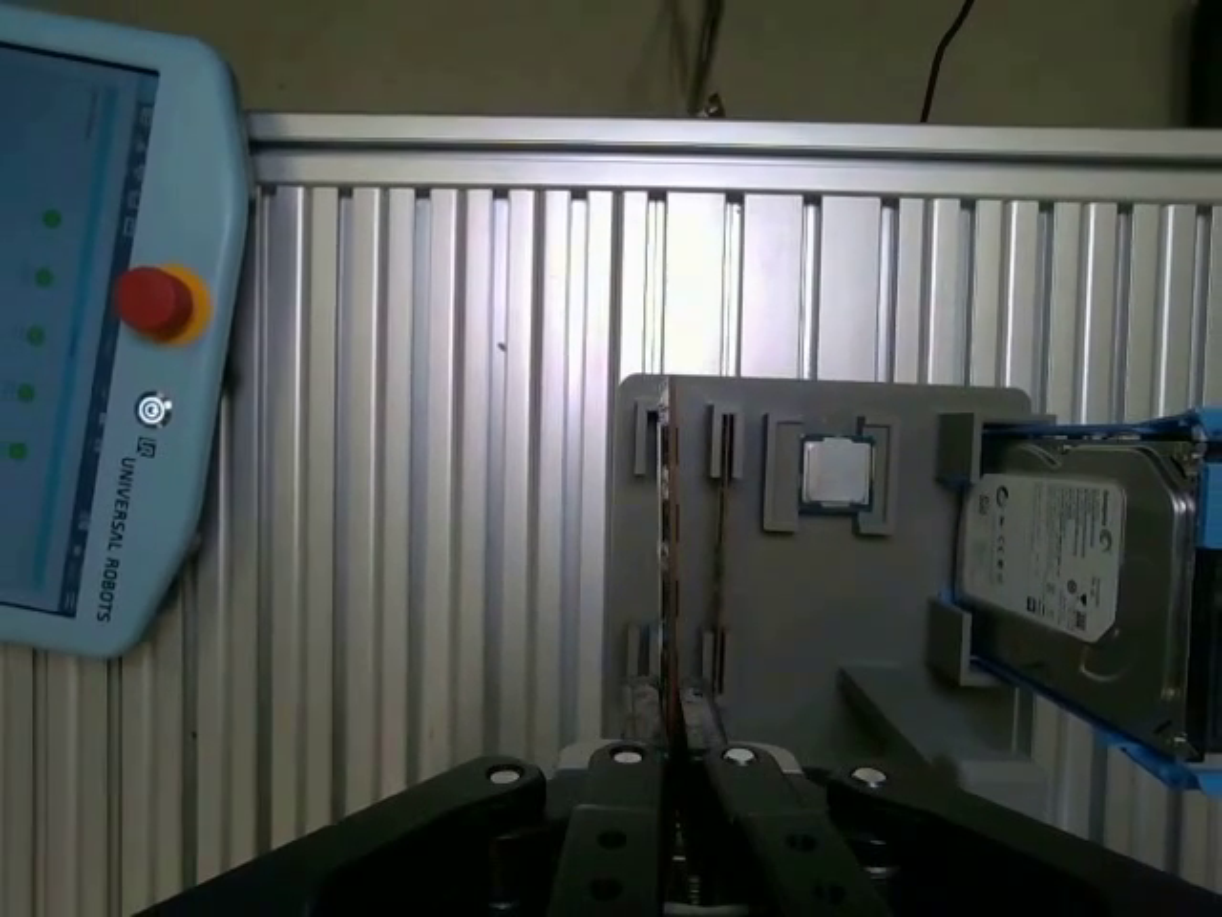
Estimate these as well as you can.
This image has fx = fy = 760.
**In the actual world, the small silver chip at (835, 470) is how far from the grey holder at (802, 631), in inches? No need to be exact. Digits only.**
3

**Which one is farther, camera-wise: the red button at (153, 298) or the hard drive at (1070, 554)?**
red button

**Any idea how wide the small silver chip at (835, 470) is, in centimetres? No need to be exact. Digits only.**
3

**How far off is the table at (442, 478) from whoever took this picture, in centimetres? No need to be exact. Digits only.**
38

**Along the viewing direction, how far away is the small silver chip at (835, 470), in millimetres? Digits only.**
365

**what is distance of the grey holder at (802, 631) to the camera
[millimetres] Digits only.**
379

